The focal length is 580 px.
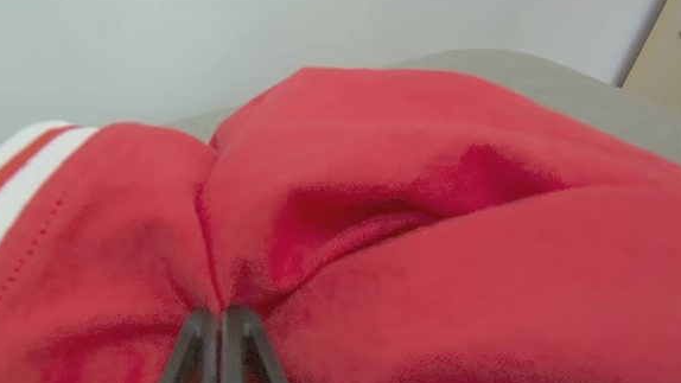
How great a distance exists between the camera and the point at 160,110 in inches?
20.75

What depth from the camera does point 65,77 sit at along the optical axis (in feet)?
1.47

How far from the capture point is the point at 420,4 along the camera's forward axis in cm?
72.3

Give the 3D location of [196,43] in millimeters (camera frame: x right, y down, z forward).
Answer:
(-128, -133, 525)

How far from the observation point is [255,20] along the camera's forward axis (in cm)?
56.1

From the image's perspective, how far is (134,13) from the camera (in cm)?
46.8

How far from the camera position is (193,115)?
557 millimetres

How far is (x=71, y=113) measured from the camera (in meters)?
0.46

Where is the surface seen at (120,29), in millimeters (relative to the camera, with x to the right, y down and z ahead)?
(-176, -133, 464)

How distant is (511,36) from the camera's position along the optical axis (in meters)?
0.90

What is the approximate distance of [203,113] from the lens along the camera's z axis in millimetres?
565

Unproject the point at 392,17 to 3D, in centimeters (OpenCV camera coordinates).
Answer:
(5.2, -19.0, 69.9)
